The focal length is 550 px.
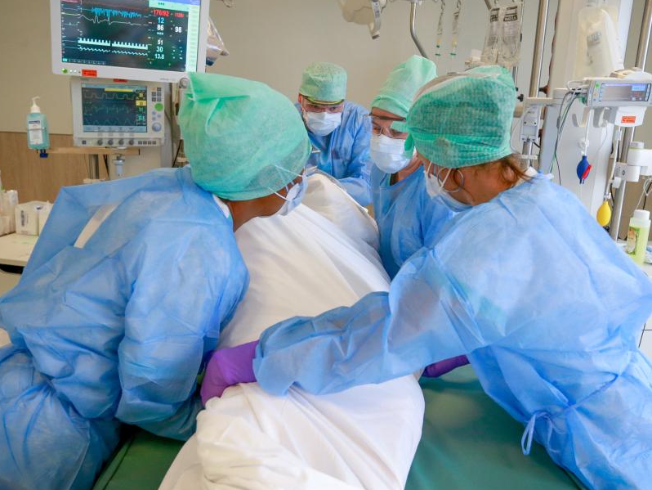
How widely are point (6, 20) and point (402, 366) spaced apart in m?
3.52

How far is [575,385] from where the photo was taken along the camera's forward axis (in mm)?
1085

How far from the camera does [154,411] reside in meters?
1.16

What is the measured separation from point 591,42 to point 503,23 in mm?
548

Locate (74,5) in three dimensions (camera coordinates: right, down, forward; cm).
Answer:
(-88, -84, 190)

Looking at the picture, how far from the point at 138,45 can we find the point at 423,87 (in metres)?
1.25

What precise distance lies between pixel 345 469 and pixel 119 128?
5.52 ft

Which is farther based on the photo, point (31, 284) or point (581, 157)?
point (581, 157)

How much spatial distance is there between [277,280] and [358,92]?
97.8 inches

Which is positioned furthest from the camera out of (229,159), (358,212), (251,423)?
(358,212)

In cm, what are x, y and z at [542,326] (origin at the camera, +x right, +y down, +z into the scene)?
(40, 15, 100)

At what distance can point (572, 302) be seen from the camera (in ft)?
3.31

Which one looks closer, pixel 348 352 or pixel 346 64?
pixel 348 352

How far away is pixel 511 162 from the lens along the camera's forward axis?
1.22 m

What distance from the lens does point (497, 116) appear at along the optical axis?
114 cm

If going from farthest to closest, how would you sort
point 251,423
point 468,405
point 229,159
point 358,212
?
point 358,212 → point 468,405 → point 229,159 → point 251,423

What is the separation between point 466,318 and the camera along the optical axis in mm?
952

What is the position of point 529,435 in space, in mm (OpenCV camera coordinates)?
(430, 403, 1160)

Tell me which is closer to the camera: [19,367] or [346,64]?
[19,367]

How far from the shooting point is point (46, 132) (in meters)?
2.27

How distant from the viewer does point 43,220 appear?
2.33m

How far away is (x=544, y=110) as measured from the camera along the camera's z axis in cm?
211

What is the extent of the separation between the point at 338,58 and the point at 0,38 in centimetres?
210
